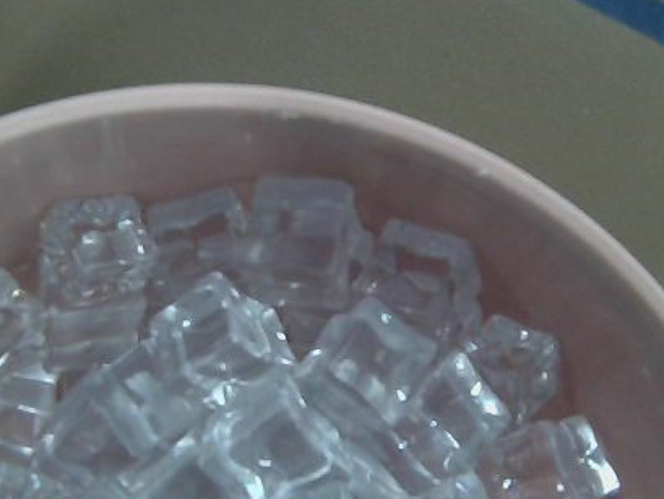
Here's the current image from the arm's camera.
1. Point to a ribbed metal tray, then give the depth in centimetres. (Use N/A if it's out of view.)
N/A
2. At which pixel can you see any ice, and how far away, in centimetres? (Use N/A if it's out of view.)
column 260, row 434, 16 centimeters
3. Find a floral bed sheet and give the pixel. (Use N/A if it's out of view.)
N/A
